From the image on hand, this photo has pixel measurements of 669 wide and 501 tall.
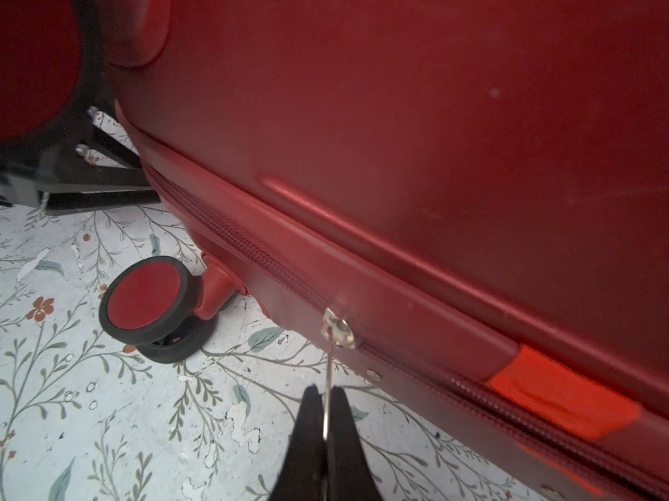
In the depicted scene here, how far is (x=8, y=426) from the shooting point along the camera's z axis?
0.17 meters

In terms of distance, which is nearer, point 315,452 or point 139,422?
point 315,452

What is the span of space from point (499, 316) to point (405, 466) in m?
0.16

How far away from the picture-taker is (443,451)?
186mm

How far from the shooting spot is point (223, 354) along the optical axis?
8.14 inches

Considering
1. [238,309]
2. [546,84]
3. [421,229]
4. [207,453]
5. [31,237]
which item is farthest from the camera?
[31,237]

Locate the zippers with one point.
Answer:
(256, 255)

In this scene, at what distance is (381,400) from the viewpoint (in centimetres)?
19.9

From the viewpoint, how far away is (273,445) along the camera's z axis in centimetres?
18.0

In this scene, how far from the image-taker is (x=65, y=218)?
0.26m

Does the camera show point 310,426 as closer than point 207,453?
Yes

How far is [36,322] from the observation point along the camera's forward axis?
8.23 inches

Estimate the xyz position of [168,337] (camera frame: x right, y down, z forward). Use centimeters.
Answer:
(-11.1, 5.4, 18.4)

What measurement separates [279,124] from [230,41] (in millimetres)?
19

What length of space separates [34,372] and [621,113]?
309 millimetres

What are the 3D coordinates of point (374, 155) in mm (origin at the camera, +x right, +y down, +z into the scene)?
(8, -18, 58)

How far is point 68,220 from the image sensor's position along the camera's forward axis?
26.2 centimetres

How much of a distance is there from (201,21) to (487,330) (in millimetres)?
98
